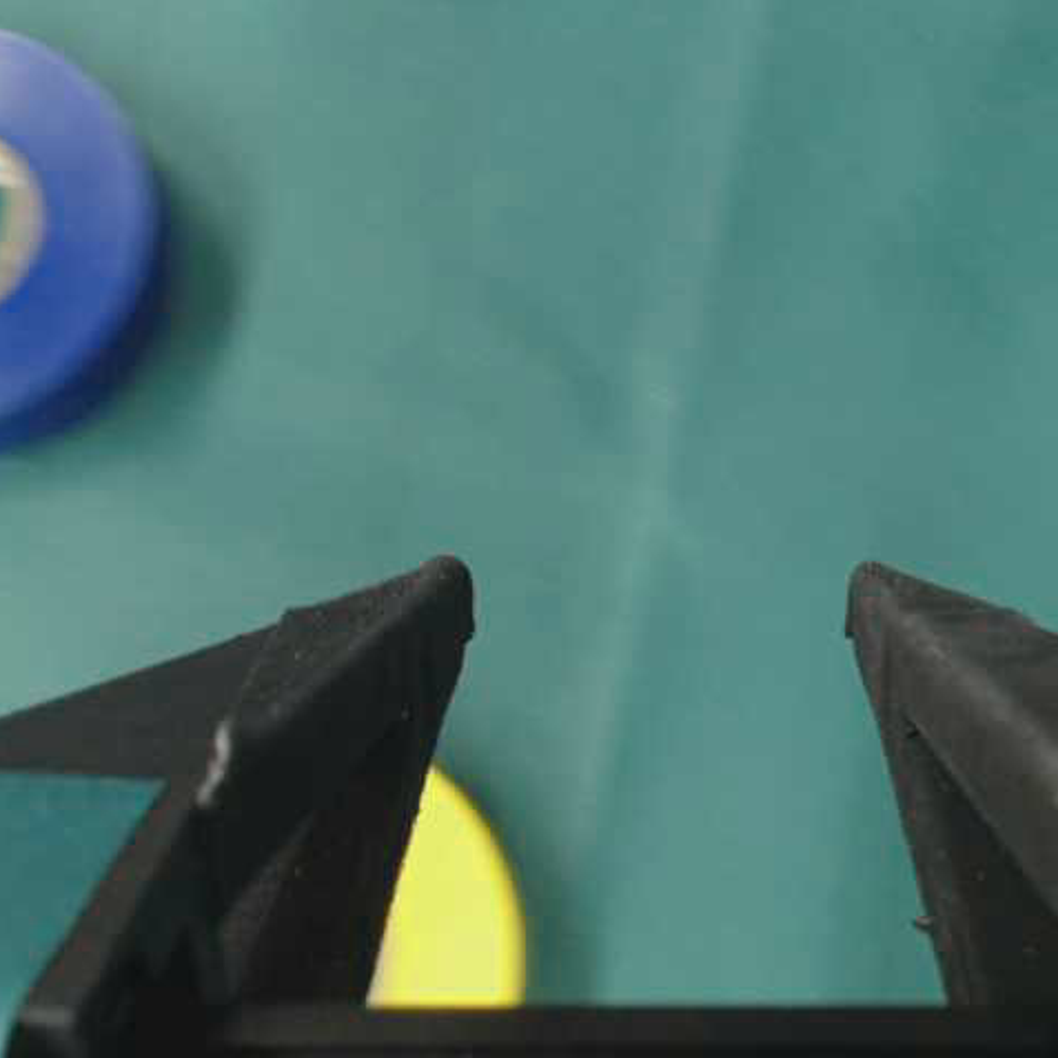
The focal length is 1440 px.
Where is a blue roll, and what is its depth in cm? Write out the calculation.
Pixel: (74, 194)
Edge pixels: (75, 67), (75, 420)
Size in pixels = 420 - 67 = 353 px
True size ~ 6.0 cm
Depth = focal length * true size / size in pixels = 1440 * 6.0 / 353 = 24.5 cm
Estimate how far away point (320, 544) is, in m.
0.251
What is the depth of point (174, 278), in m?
0.260
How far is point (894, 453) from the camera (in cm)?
25.8
